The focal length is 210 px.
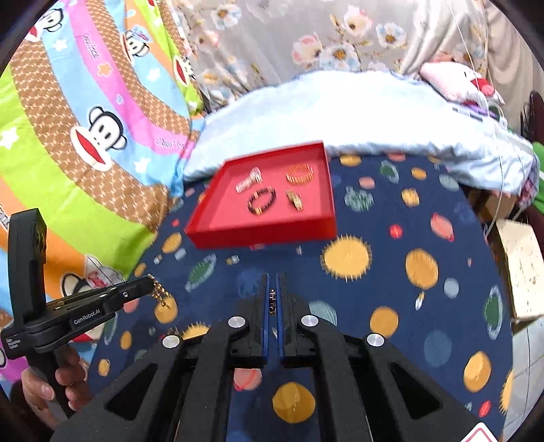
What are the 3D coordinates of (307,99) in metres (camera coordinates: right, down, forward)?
(0.142, -0.527, 0.739)

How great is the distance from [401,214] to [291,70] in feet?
3.480

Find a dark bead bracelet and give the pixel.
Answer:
(261, 201)

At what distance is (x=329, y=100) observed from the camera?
679 millimetres

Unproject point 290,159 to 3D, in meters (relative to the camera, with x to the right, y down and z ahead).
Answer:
(0.040, -0.158, 0.463)

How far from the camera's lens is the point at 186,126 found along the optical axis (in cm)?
68.8

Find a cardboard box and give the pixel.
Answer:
(520, 272)

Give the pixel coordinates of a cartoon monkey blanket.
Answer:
(85,136)

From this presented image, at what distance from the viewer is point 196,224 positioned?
1.186ft

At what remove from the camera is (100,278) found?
32.5 centimetres

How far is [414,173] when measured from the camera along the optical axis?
34.8 centimetres

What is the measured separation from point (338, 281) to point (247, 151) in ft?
1.313

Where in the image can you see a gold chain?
(160,294)

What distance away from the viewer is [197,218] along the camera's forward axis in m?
0.368

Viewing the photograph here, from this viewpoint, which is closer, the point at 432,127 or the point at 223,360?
the point at 223,360

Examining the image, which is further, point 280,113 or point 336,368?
point 280,113

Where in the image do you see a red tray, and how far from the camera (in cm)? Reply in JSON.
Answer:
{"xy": [272, 230], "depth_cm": 29.8}

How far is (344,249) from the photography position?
0.924 feet

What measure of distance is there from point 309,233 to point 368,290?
4.52 inches

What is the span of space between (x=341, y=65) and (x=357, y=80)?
156mm

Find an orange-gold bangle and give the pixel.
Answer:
(299, 173)

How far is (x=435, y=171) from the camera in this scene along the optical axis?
0.335 m
